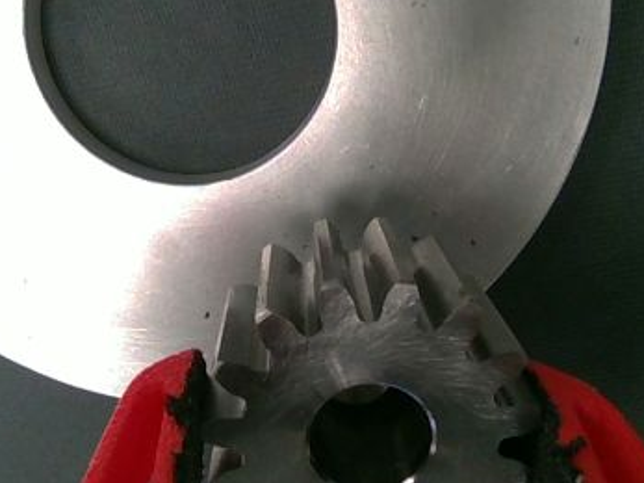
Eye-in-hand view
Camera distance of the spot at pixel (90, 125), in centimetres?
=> approx. 12.3 cm
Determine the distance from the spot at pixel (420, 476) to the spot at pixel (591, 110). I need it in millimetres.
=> approx. 65 mm
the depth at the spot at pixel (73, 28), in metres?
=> approx. 0.117 m
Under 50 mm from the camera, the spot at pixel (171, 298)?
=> no
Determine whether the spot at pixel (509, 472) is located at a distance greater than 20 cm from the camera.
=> no
